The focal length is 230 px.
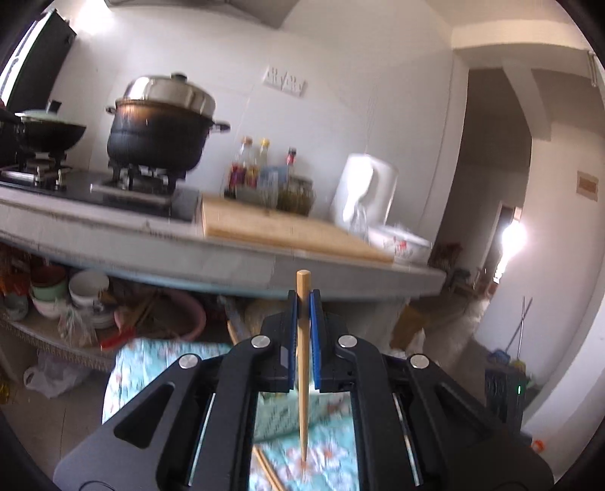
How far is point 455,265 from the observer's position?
405.1 centimetres

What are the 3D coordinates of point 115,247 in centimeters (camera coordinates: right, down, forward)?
(-29.5, 1.1, 27.6)

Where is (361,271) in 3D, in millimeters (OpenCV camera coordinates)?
(124, 68, 493)

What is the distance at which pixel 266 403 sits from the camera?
0.245 m

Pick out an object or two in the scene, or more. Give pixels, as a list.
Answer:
- chopstick (303, 363)

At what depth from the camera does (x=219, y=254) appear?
355 millimetres

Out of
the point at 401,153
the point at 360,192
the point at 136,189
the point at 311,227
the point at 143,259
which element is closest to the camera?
the point at 143,259

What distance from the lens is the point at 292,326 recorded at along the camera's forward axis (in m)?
0.094

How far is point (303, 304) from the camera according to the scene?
121 millimetres

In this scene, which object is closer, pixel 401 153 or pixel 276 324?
pixel 276 324

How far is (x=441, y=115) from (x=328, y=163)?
0.984 metres

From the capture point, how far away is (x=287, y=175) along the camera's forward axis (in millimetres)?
798

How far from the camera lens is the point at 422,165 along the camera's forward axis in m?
1.260

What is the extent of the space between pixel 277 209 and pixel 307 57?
2.354 feet

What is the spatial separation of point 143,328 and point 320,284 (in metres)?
0.472

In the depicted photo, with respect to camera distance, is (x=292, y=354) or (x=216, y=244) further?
(x=216, y=244)

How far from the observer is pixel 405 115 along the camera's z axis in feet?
3.598

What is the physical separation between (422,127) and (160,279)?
4.879ft
